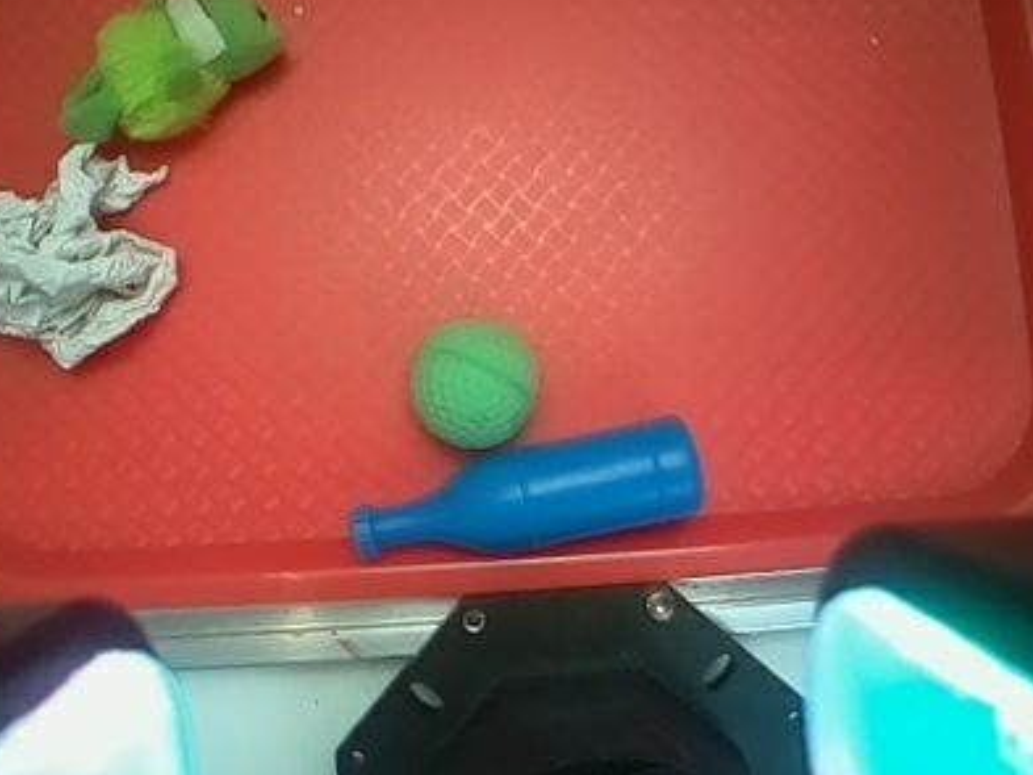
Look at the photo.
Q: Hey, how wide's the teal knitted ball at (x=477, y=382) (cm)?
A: about 4.0 centimetres
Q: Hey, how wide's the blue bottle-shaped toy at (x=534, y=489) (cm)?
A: about 3.2 centimetres
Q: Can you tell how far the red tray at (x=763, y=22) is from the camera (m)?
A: about 0.304 metres
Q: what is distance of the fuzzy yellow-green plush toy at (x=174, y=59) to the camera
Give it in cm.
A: about 27.2 centimetres
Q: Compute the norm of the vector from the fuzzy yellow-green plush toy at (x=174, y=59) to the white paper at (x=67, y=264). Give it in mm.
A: about 74 millimetres
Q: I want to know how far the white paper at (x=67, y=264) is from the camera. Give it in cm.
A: about 27.5 centimetres
